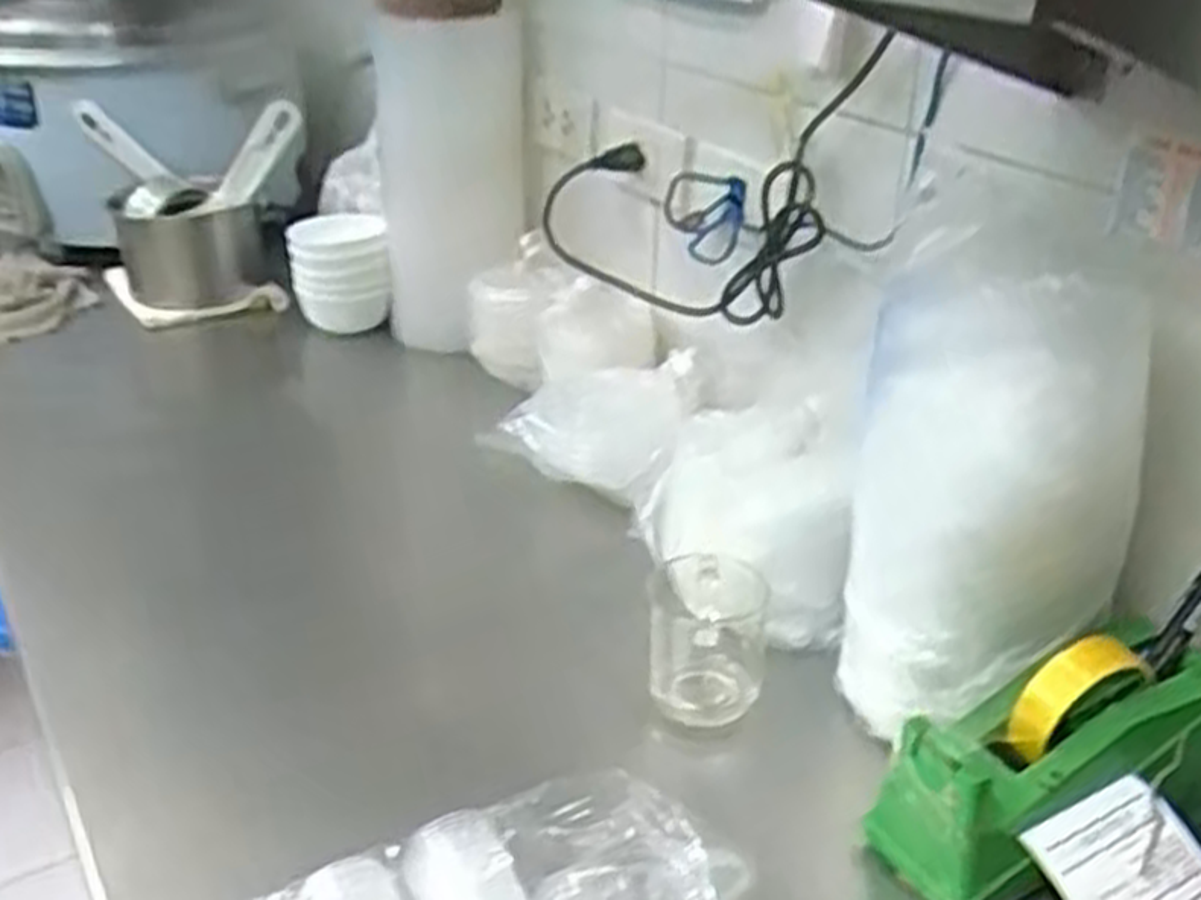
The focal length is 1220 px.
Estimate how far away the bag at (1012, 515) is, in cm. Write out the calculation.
Edge pixels: (1006, 225), (953, 720)
Real span: about 28.4 cm
Span in pixels = sqrt((1006 - 953)^2 + (720 - 225)^2) = 498 px
Distance = focal length * real span / span in pixels = 1220 * 28.4 / 498 = 69.6 cm
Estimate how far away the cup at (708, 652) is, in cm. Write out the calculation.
Edge pixels: (708, 553), (708, 728)
Real span: about 11.7 cm
Span in pixels = 728 - 553 = 175 px
Distance = focal length * real span / span in pixels = 1220 * 11.7 / 175 = 81.6 cm
